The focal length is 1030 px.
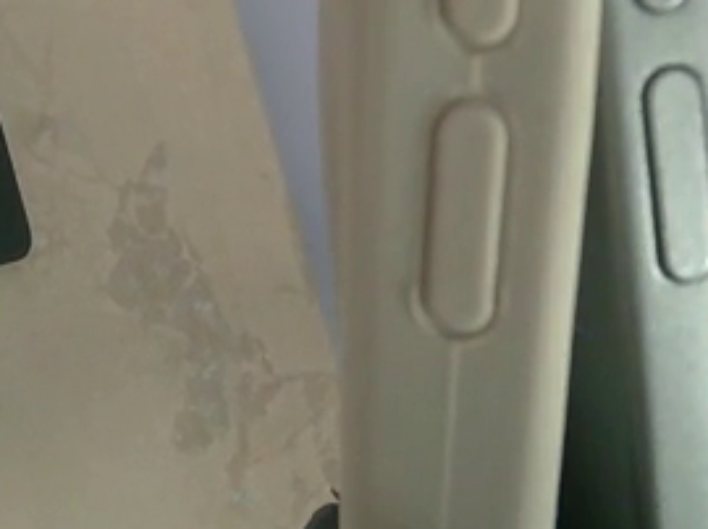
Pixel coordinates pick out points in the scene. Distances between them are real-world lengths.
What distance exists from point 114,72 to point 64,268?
13.3 cm

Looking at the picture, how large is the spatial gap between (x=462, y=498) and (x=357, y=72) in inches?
0.86

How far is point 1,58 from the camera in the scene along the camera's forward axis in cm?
46.8

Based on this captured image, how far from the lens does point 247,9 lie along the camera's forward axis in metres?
0.792

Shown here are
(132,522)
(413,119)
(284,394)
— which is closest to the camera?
(413,119)

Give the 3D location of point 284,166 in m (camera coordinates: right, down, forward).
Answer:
(-0.053, -0.077, 0.796)

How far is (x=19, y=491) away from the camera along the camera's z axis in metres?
0.416

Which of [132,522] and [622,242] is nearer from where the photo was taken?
[622,242]

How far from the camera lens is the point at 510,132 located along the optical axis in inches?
1.79

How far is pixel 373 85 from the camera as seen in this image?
4.6 cm

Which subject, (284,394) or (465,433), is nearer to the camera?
(465,433)

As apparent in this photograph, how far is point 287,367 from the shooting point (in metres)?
0.660

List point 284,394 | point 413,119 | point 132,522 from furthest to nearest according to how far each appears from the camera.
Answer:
point 284,394 > point 132,522 > point 413,119

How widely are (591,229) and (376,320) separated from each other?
1.3cm

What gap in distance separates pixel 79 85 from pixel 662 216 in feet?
1.653

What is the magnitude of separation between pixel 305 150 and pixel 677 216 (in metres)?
0.749

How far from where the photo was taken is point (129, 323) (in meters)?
0.513

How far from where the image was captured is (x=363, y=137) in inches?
1.86

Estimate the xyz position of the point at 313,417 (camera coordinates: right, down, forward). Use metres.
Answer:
(-0.026, 0.099, 0.680)

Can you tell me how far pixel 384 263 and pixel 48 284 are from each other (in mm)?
436

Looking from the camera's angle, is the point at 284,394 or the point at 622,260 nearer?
the point at 622,260

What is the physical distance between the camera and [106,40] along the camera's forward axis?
55.5 centimetres

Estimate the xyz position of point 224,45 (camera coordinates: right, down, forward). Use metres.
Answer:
(-0.087, -0.148, 0.691)
